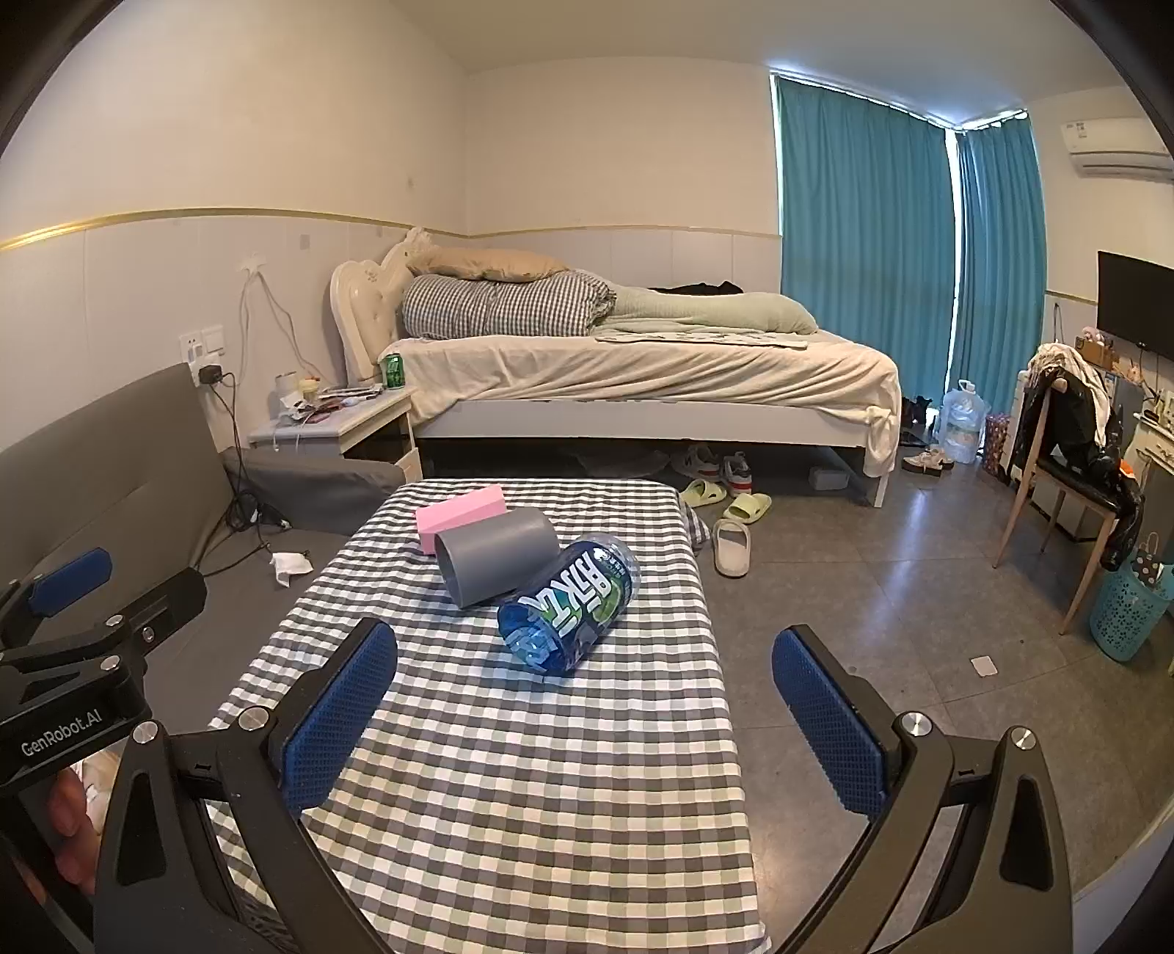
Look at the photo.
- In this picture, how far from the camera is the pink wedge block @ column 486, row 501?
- About 46 cm.
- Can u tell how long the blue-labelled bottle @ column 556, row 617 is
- About 12 cm.
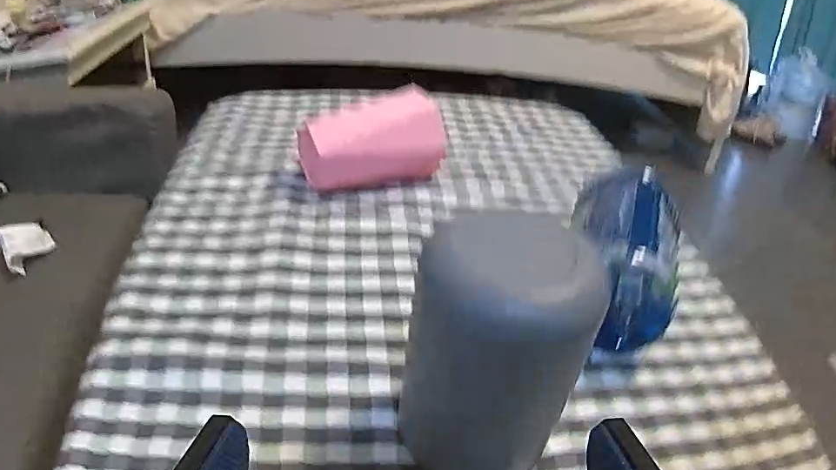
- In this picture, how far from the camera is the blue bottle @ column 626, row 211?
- About 28 cm.
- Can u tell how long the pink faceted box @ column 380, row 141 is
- About 11 cm.
